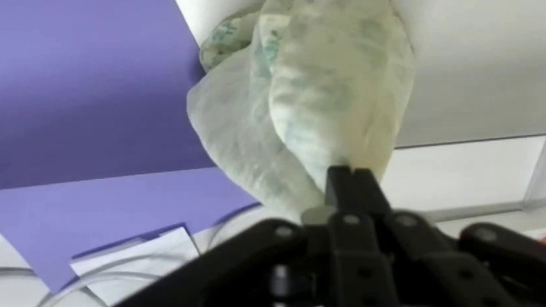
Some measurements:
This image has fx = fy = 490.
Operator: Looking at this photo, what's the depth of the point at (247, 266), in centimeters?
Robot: about 10.6 centimeters
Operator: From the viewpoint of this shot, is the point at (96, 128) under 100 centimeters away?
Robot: yes
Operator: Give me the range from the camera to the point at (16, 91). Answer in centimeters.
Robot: about 39.4 centimeters
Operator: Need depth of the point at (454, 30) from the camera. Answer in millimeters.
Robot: about 420 millimeters
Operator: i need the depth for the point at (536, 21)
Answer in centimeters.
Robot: about 42.7 centimeters
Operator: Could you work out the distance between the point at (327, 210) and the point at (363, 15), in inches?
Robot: about 3.6 inches
